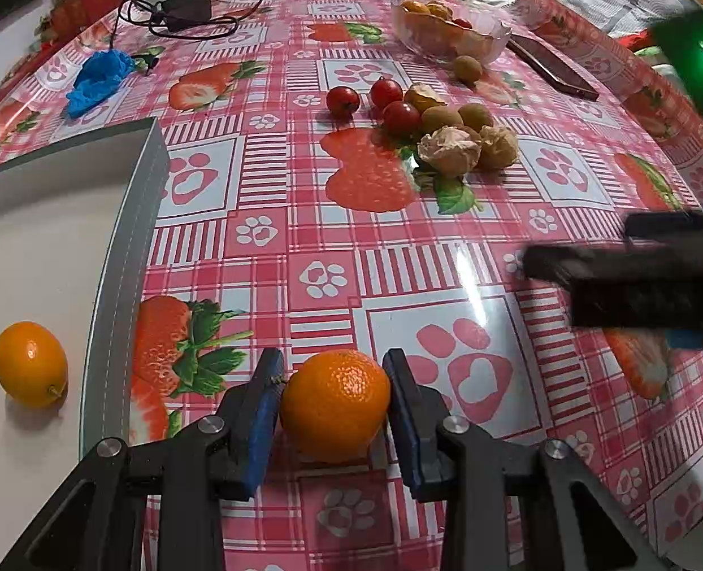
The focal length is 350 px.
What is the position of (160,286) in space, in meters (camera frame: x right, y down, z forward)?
(-0.086, 0.001, 0.140)

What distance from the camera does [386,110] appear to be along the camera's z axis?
19.4 centimetres

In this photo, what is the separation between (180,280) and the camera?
142 mm

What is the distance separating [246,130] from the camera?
19.8cm

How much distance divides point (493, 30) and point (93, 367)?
435 millimetres

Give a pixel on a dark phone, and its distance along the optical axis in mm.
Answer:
[552,68], 305 mm

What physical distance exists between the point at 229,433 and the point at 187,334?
0.068 metres

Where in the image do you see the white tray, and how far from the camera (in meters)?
(131, 225), 0.126 meters

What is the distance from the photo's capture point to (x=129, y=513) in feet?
0.173

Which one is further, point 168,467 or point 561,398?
point 561,398

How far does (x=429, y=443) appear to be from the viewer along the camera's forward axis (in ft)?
0.248

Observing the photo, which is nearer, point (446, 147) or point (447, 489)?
point (447, 489)

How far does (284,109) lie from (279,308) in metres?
0.151

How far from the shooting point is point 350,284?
0.482 feet

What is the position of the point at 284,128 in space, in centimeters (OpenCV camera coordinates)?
(-4.2, -10.0, 20.1)

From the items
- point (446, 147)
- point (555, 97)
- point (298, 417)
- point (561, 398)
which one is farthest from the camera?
point (555, 97)

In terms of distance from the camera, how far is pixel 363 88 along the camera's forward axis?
0.774ft

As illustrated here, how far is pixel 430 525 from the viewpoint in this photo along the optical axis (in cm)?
9.9

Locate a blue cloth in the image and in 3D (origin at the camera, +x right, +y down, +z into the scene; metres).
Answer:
(99, 74), at (-0.256, -0.216, 0.235)

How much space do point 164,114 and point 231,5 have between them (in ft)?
1.190
